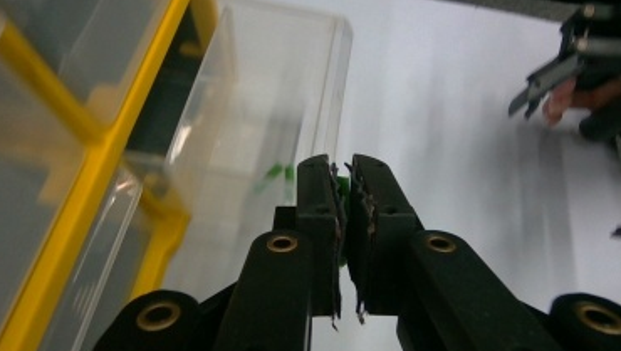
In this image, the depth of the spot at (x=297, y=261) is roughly 6.8 cm.
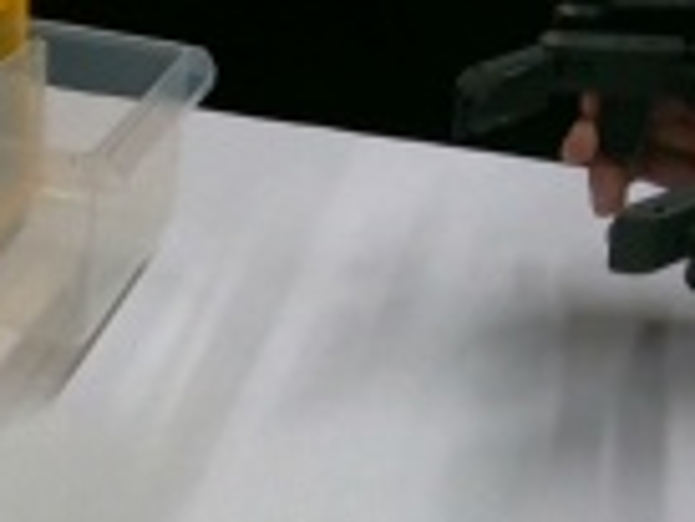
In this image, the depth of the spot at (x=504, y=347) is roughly 47.8 cm.
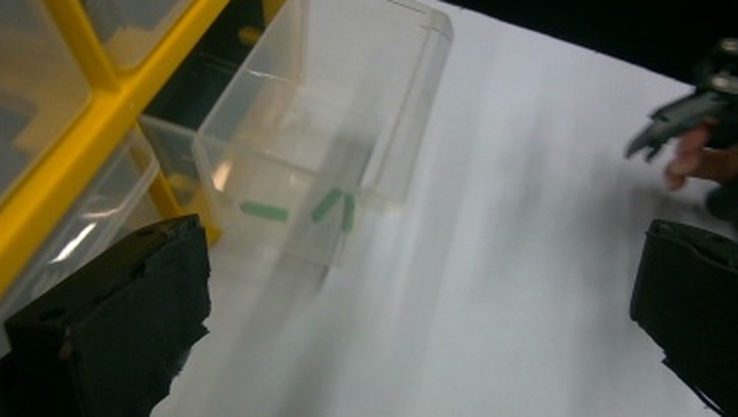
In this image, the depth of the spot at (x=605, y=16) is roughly 113.4 cm.
